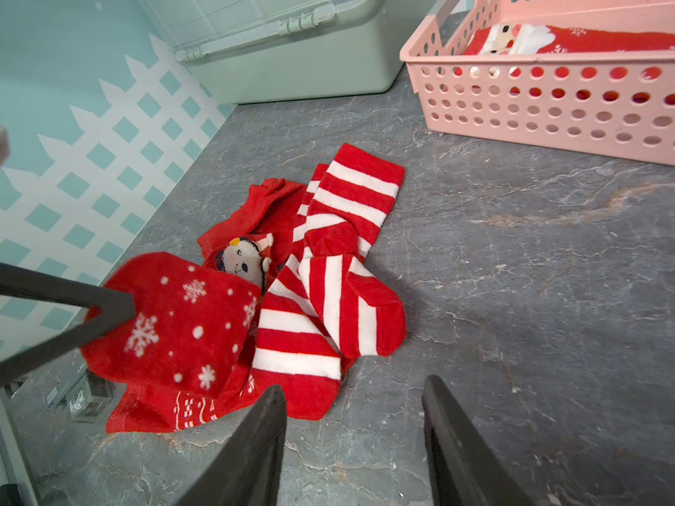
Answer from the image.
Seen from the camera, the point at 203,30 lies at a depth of 433 millimetres.
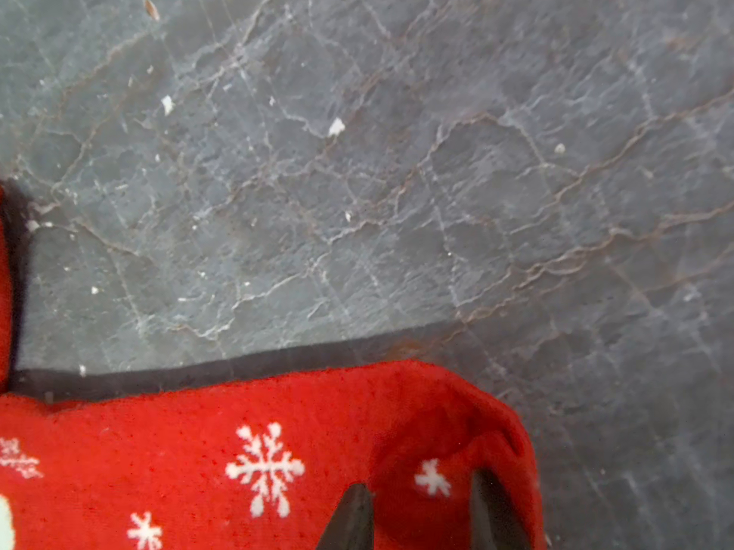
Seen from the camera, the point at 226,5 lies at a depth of 116 millimetres.
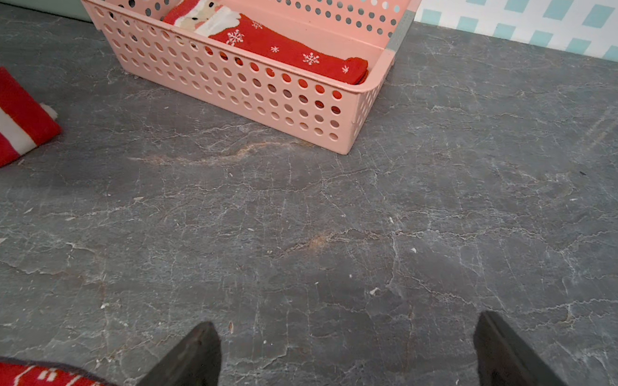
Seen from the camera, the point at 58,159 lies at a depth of 303 millimetres.
